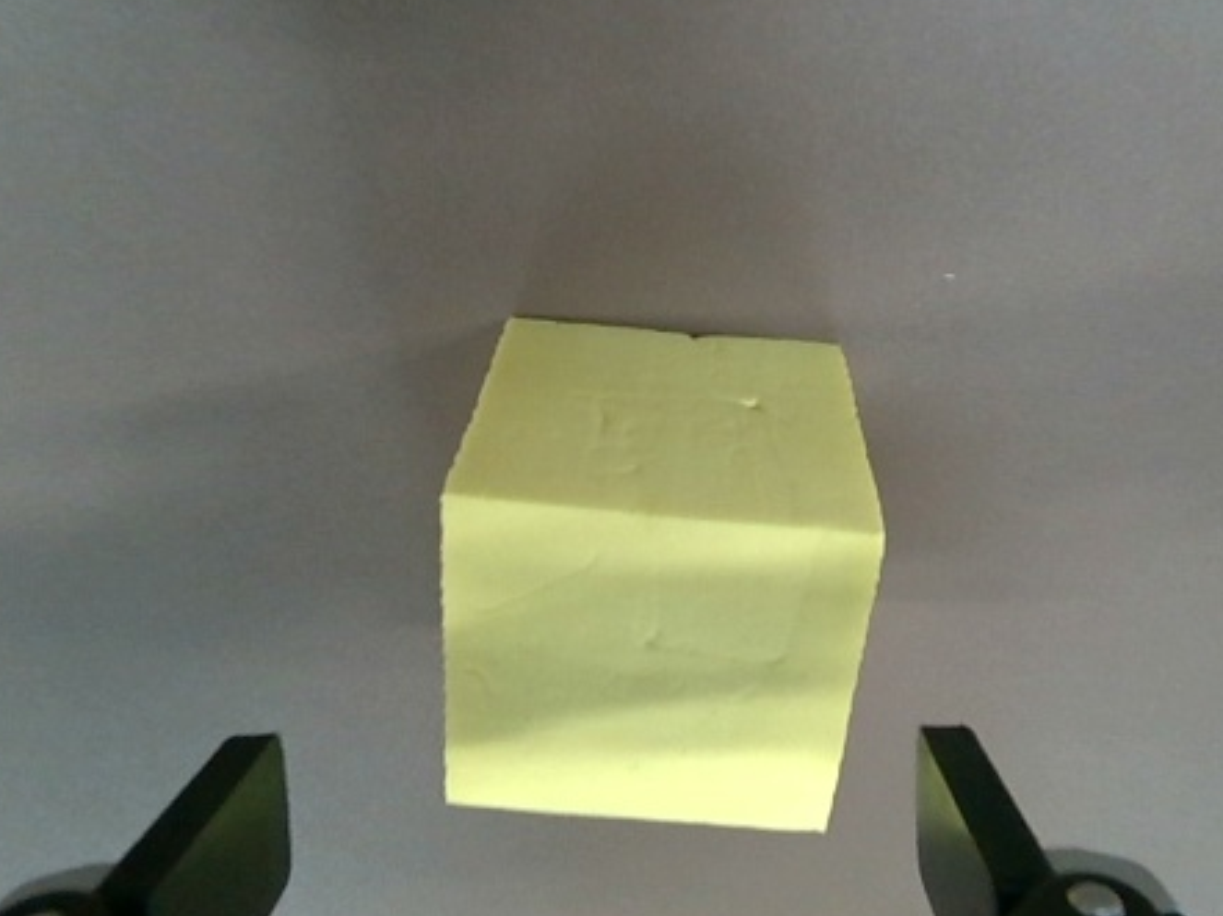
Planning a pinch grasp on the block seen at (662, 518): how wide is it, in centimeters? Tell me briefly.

Just about 6.1 cm.

